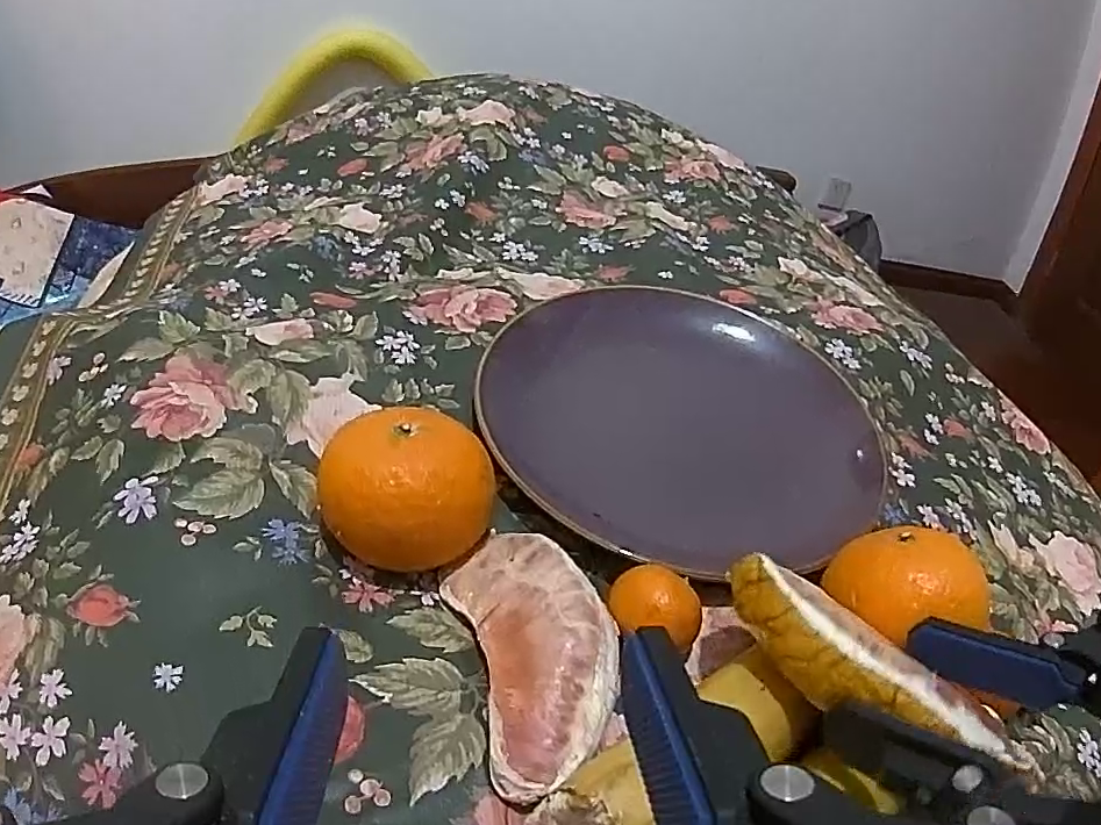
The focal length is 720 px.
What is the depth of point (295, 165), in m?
0.626
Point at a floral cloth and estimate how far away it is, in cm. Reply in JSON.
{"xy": [114, 561], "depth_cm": 22.8}
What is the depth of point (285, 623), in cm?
22.2
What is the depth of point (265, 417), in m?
0.292
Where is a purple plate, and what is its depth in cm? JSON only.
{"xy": [663, 421], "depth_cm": 32.9}
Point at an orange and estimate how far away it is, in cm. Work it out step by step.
Pixel: (405, 478)
Edges: (317, 489), (494, 489)
Size in the image = 494 - 317 = 177 px
Actual size: about 6.1 cm
Distance from the camera = focal length * actual size / size in the image = 720 * 6.1 / 177 = 24.8 cm
